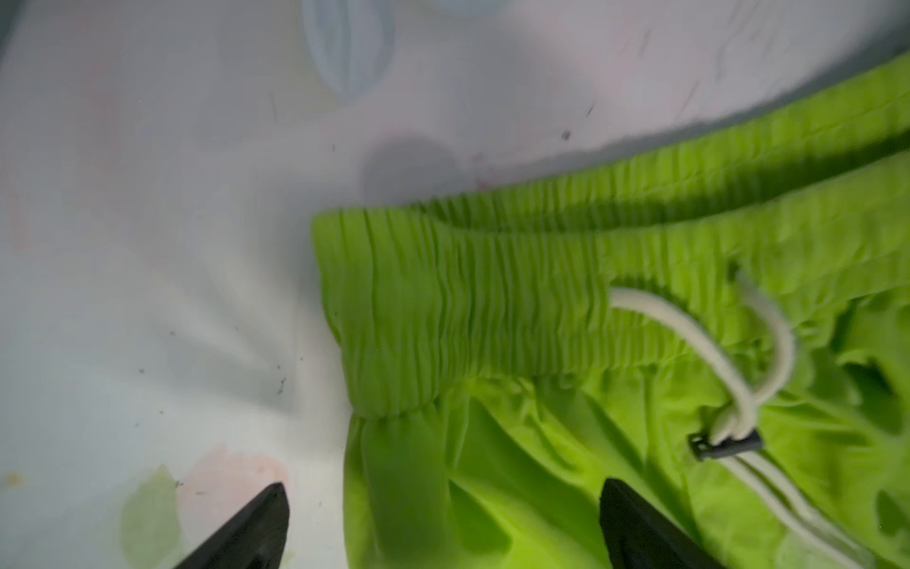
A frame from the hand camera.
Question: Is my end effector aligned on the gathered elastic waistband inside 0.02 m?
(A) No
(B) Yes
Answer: A

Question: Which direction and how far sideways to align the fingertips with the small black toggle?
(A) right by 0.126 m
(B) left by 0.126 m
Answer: A

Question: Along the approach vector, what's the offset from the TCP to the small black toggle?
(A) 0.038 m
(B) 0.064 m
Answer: A

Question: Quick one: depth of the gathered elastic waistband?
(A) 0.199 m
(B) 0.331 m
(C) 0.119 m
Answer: C

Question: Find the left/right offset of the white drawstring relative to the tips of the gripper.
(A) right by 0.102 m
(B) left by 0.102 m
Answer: A

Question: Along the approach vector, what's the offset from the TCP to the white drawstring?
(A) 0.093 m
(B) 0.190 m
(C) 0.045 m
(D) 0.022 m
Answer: C

